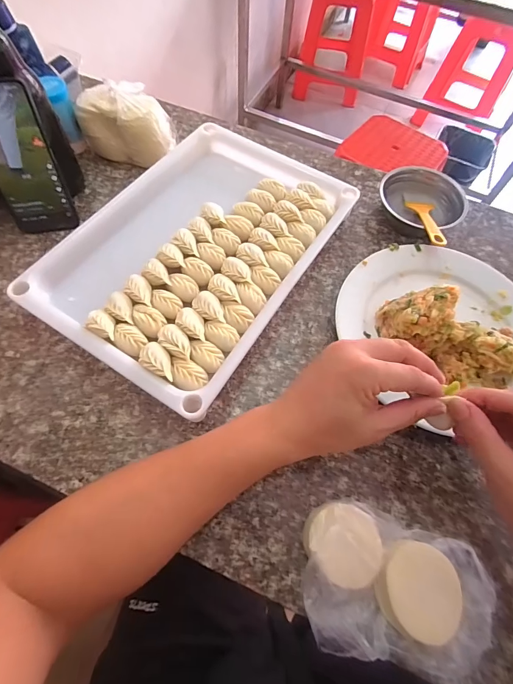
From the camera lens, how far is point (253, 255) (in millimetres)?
412

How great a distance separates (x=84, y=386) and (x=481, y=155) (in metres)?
1.650

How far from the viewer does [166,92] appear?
103.2cm

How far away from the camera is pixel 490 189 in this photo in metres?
1.331

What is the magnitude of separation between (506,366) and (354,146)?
34.29 inches

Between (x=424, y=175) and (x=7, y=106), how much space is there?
524mm

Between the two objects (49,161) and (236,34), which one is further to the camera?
(236,34)

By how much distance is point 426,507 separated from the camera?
1.133 feet

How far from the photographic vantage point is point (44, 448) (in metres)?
0.353

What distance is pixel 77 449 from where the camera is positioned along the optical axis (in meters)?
0.355

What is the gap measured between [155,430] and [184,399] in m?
0.057

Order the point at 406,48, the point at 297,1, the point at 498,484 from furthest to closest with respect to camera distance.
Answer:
1. the point at 406,48
2. the point at 297,1
3. the point at 498,484

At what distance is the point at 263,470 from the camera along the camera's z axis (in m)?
0.293

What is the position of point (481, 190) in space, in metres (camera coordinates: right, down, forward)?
(0.862, -0.582, 1.337)

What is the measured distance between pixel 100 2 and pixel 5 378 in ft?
2.860

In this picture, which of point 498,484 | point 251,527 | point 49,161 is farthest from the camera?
point 49,161

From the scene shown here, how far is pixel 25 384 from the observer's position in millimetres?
380

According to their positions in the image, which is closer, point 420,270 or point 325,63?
point 420,270

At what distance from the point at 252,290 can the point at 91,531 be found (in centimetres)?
26.9

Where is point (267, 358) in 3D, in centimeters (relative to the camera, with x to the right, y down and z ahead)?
(1.3, 1.9, 40.9)

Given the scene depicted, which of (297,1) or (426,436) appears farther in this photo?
(297,1)

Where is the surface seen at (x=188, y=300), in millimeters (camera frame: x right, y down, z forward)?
(-78, -48, 399)

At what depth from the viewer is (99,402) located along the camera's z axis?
37.7cm
